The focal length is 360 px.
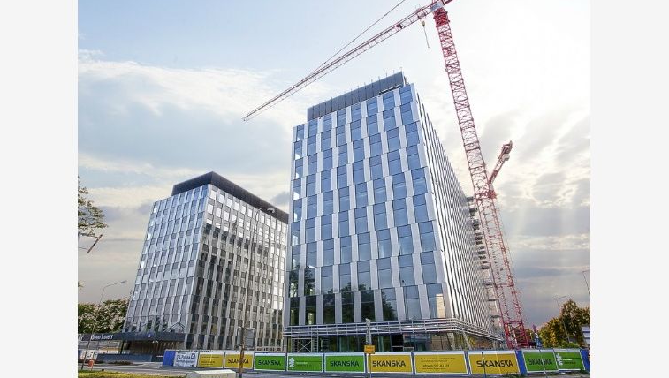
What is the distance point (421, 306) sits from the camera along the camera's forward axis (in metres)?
41.8

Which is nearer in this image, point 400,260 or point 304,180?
point 400,260

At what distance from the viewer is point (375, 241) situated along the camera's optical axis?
159 feet

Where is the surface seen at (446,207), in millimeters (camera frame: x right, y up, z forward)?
(18521, -2983, 59423)

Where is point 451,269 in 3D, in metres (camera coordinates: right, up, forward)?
(15.42, -10.68, 47.60)

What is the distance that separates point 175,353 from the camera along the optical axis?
155ft

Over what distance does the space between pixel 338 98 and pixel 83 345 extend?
76.3 meters

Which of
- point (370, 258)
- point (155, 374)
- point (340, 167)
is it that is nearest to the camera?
point (155, 374)

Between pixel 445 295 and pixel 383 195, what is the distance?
632 inches

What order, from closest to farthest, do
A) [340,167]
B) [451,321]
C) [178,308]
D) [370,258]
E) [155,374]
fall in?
[155,374] → [451,321] → [370,258] → [340,167] → [178,308]

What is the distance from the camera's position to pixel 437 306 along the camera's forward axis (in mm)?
40966

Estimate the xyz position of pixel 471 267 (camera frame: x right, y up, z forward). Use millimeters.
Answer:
(28678, -16361, 75387)

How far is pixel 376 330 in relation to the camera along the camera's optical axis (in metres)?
42.8

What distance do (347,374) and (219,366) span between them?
15.5m

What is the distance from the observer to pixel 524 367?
92.7 ft

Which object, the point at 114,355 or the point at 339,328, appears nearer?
the point at 339,328

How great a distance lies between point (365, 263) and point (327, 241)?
24.2 feet

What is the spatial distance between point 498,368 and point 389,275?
1871cm

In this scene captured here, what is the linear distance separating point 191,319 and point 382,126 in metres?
56.2

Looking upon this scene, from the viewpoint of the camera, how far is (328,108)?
222 ft

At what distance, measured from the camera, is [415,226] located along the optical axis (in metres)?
46.4

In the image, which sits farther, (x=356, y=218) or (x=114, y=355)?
(x=114, y=355)

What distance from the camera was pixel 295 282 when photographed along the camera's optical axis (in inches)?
2059
